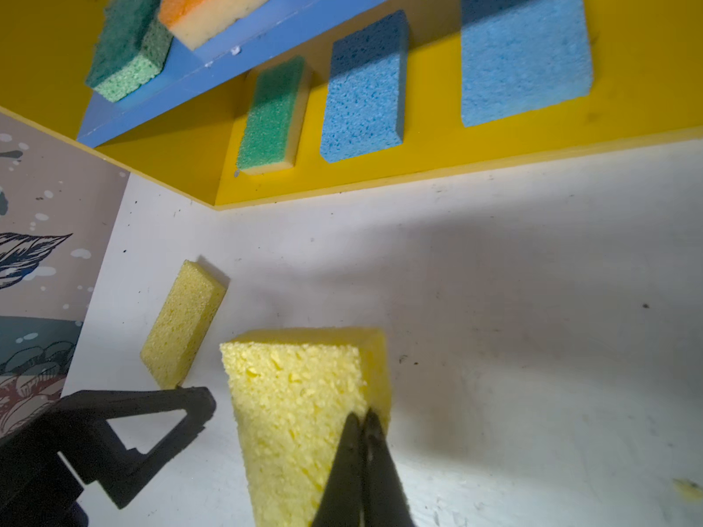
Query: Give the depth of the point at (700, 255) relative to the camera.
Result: Approx. 14.3 cm
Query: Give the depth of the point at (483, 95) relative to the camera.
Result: Approx. 19.8 cm
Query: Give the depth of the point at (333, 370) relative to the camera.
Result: Approx. 9.6 cm
